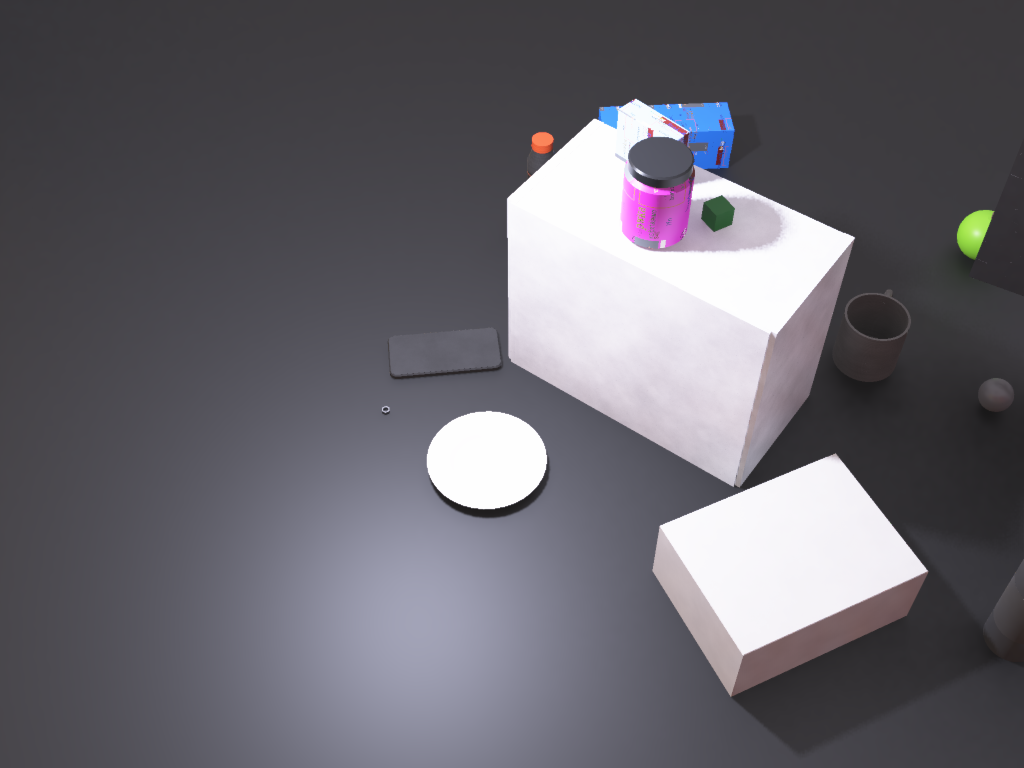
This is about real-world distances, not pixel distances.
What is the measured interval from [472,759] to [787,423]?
0.59 m

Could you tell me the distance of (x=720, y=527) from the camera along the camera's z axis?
1.36 meters

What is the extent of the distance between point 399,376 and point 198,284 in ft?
1.11

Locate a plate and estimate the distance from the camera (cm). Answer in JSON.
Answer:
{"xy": [486, 460], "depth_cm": 153.5}

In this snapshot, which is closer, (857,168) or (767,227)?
(767,227)

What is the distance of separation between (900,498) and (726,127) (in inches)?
24.76

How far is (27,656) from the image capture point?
1.37 meters

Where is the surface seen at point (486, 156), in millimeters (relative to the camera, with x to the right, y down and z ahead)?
(-39, -348, 1901)

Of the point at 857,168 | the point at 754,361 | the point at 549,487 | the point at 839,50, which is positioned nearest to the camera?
the point at 754,361

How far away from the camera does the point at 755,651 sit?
4.174 ft

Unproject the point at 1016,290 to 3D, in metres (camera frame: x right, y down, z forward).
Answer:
(0.638, -0.118, 1.574)

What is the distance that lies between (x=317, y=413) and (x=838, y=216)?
0.81 m

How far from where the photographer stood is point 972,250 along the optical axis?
1.72 metres

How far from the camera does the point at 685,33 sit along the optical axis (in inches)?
82.65

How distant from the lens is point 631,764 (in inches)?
50.91

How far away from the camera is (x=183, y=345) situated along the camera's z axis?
1.66m

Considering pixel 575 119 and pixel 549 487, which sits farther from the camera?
pixel 575 119

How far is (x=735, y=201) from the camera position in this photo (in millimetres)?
1424

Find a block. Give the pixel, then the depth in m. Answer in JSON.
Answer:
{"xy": [717, 213], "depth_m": 1.375}
